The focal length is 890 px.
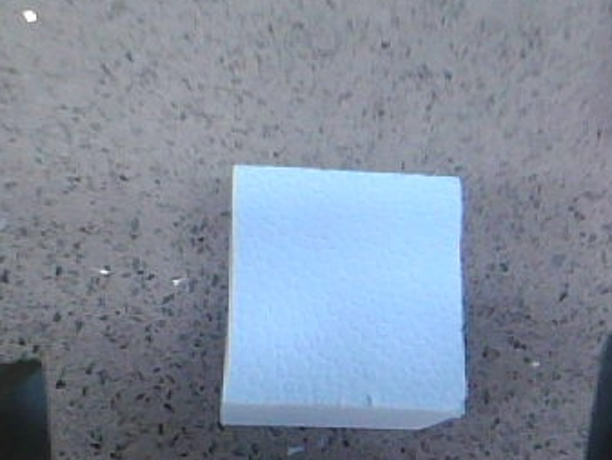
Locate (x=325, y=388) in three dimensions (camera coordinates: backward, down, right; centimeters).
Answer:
(-21.1, 3.7, 0.5)

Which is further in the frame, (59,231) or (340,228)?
(59,231)

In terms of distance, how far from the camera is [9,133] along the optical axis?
11.40 inches

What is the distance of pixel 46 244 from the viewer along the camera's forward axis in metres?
0.28

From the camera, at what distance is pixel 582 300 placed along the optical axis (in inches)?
11.27

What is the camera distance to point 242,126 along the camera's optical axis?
0.971ft

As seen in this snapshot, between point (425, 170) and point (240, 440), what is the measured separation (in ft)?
0.35

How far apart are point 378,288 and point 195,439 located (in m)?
0.08

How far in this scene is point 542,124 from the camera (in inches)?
11.97

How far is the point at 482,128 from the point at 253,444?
0.424 feet

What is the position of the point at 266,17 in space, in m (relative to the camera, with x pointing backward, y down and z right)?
(-0.309, -0.074, -0.014)

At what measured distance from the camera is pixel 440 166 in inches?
11.68

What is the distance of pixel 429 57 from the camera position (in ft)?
1.01

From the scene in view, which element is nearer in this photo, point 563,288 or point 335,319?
point 335,319

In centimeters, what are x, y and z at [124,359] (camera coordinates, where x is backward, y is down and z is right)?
(-27.0, 3.9, -5.5)

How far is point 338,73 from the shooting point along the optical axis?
305 millimetres

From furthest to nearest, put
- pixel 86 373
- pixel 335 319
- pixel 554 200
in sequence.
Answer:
pixel 554 200
pixel 86 373
pixel 335 319

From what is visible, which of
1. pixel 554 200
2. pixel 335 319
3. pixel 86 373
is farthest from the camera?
pixel 554 200

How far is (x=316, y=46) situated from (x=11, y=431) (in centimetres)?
23.1

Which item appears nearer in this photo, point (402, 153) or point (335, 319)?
point (335, 319)

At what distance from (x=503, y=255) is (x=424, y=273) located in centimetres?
7.6

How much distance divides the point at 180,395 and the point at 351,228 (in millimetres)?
83

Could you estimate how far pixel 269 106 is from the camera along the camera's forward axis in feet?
0.98
